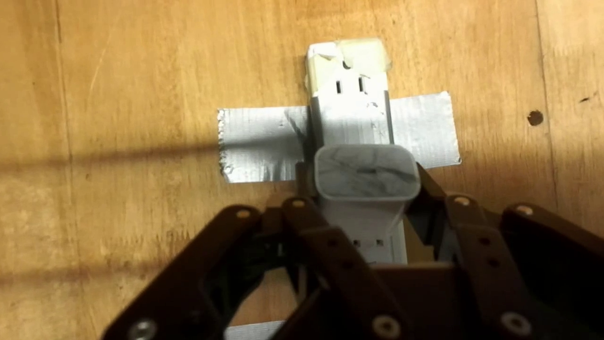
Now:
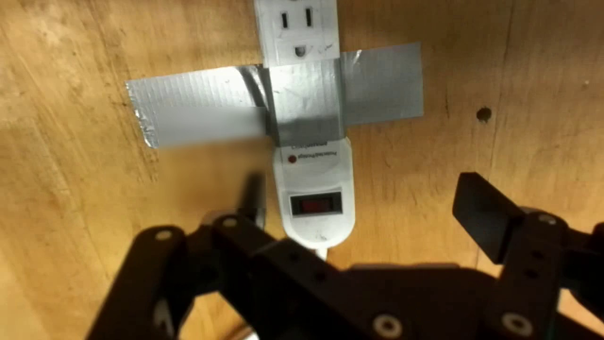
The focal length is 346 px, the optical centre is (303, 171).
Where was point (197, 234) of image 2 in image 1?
on the gripper
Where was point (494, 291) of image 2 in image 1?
on the gripper
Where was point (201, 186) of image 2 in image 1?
out of view
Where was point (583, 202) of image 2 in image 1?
out of view
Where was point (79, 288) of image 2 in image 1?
out of view
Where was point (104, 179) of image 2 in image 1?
out of view
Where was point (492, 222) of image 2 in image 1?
on the gripper
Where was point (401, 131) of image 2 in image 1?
out of view
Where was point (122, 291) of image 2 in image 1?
on the gripper
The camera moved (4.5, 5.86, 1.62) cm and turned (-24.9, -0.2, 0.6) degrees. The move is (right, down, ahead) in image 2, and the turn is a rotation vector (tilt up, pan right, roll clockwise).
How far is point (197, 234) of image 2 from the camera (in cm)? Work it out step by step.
In image 1: it moves with the camera, so can't triangulate
Depth ≈ 11.4 cm
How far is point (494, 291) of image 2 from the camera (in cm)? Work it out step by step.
In image 1: it moves with the camera, so can't triangulate
Depth ≈ 7.5 cm
